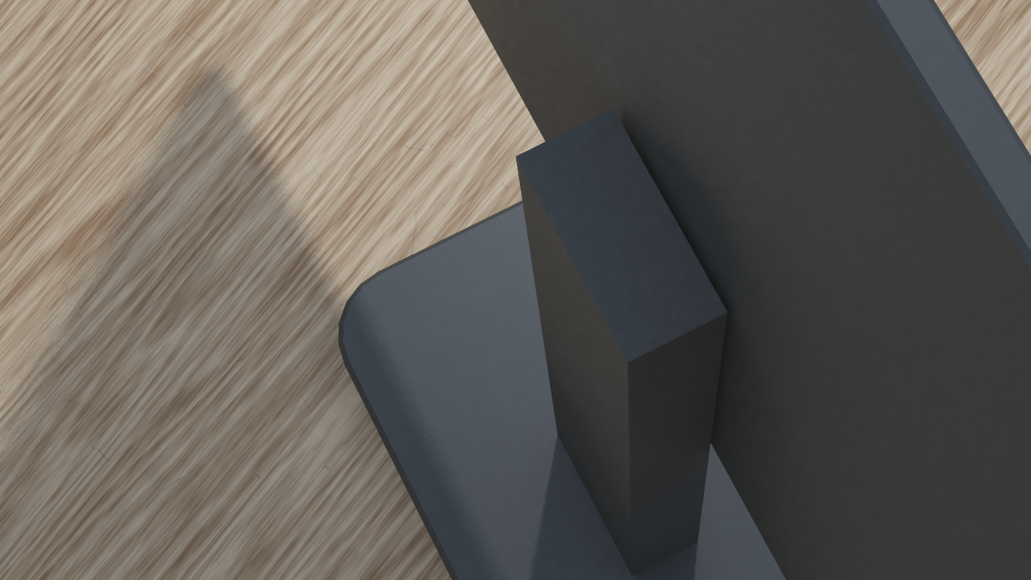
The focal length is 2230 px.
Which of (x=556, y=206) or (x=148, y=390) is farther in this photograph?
(x=148, y=390)

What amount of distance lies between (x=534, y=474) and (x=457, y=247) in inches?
3.40

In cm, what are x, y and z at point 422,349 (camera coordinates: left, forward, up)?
(3.2, 77.8, -2.1)

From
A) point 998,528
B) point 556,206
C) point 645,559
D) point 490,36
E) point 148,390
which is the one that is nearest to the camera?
point 998,528

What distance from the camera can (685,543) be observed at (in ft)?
2.441

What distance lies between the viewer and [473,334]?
30.65 inches

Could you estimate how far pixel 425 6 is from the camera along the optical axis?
2.715ft

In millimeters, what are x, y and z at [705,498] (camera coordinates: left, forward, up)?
(-65, 757, -71)

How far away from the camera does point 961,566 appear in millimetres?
402

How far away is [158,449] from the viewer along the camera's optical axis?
30.81 inches

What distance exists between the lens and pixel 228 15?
2.726 feet

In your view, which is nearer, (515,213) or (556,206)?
(556,206)

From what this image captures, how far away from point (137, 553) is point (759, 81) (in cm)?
45.2

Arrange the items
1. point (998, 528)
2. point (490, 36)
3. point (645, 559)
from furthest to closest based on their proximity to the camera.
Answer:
point (645, 559) → point (490, 36) → point (998, 528)

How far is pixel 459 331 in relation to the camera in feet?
2.556

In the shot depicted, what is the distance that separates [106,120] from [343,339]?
0.127 metres

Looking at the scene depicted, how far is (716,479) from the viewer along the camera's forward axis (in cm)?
75.9

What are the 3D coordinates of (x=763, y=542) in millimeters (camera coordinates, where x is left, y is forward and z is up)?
(-83, 751, -85)

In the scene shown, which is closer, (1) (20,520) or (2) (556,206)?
(2) (556,206)

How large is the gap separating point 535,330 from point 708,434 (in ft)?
0.597

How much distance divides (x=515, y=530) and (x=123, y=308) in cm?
16.5

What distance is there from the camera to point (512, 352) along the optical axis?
30.55 inches

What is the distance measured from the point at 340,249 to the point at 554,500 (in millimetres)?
122
